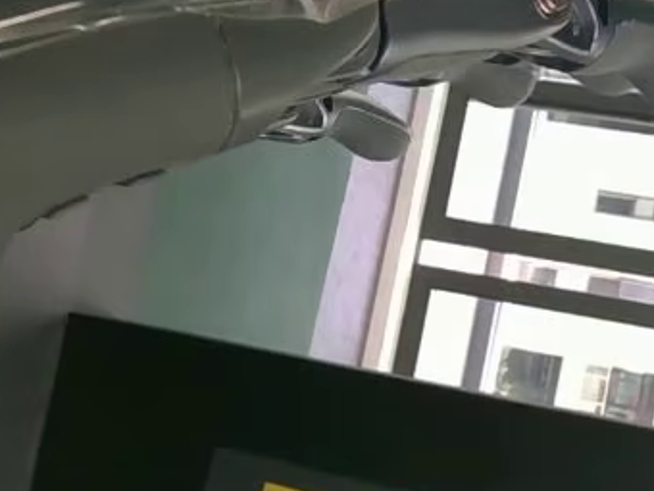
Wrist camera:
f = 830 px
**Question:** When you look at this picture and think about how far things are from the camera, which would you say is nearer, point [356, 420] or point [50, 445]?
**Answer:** point [356, 420]

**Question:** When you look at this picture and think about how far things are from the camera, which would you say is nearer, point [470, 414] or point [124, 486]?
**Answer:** point [470, 414]

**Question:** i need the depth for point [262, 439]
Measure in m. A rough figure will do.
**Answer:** 0.39

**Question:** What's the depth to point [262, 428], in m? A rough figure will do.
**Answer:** 0.39

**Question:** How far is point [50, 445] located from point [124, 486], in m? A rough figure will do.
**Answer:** 0.05

